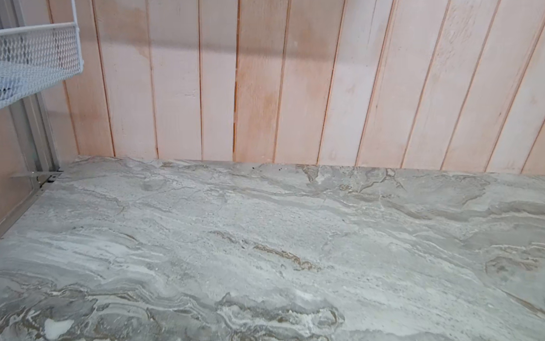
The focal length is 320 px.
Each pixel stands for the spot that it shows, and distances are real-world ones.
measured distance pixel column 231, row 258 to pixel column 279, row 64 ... 28 cm.
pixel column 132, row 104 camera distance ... 47 cm.
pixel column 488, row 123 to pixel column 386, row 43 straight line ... 21 cm.
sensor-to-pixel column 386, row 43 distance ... 48 cm.
